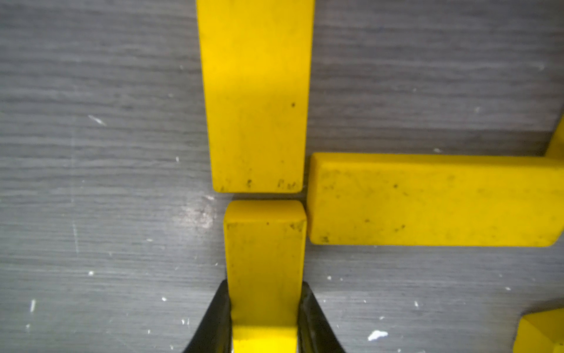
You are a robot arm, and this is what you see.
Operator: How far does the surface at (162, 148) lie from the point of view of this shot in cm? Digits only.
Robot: 7.3
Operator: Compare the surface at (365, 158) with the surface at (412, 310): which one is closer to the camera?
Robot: surface at (365, 158)
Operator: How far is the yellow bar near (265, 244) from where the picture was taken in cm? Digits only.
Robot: 7.2
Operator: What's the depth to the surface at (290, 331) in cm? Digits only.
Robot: 8.5
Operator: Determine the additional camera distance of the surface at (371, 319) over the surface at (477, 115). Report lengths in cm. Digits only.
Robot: 3.4
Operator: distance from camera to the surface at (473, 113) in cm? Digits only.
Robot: 6.9
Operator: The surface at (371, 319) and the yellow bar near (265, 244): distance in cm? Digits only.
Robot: 7.8
